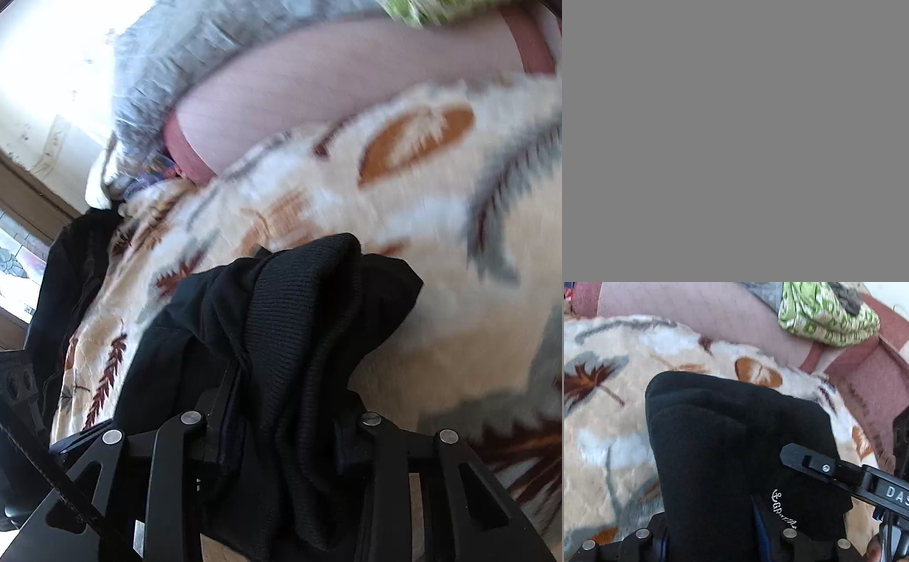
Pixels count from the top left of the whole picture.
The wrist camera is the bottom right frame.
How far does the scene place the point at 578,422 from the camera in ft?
0.411

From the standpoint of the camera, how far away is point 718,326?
424 millimetres

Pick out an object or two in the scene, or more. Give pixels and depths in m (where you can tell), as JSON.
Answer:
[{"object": "green patterned cloth", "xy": [826, 306], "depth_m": 0.352}, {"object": "black pants", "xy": [735, 463]}, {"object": "pink quilted cover", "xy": [686, 300], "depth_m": 0.355}]

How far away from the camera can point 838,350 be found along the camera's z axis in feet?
1.959

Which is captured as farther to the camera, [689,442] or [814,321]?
[814,321]

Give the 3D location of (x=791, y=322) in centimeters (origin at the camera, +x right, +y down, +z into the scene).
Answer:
(14.4, -25.4, 41.3)

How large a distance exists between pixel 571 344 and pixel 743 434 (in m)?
0.285

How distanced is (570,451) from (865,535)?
416 mm

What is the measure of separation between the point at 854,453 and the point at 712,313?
1.443 feet

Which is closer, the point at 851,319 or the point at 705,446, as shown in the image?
the point at 705,446

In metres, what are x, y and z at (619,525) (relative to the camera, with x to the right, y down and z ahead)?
(-0.082, 0.071, 0.097)

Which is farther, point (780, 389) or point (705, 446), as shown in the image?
point (780, 389)

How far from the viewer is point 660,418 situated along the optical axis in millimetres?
117

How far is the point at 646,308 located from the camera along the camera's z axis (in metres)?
0.330

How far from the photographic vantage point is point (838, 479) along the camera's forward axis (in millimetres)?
107

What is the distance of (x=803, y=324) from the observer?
0.411 m

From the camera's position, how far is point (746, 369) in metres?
0.357

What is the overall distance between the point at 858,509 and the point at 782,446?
0.809 ft
